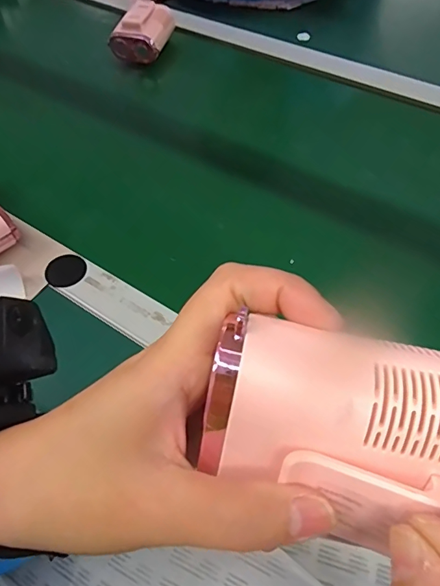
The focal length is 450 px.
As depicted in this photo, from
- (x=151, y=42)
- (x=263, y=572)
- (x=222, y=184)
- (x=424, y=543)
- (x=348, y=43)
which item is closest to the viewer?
(x=424, y=543)

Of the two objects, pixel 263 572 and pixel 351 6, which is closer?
pixel 263 572

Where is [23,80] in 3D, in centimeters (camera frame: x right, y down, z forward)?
(-50.2, -54.2, 114.5)

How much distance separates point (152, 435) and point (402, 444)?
69 millimetres

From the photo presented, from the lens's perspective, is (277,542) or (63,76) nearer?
(277,542)

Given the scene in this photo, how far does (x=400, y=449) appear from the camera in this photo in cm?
11.7

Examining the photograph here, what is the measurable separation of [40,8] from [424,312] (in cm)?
107.1

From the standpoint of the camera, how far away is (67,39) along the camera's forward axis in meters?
1.133

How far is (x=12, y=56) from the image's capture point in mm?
1076

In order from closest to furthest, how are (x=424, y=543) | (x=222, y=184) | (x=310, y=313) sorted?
1. (x=424, y=543)
2. (x=310, y=313)
3. (x=222, y=184)

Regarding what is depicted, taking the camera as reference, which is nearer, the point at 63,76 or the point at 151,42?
the point at 151,42

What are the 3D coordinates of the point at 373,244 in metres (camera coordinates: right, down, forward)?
(0.195, -0.061, 0.573)

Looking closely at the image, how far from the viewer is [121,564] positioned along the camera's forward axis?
0.257 meters

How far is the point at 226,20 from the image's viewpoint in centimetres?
74.9

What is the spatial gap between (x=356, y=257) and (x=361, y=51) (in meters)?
0.338

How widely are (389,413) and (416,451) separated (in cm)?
1.2

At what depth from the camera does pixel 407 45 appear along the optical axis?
68.3cm

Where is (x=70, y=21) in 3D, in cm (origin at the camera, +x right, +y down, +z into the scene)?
(-36.6, -66.5, 110.4)

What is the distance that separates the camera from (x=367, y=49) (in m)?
0.686

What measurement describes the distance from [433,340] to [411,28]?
19.11 inches

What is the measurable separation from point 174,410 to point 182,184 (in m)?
0.402

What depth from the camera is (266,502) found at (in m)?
0.115

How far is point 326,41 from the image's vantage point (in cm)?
67.9
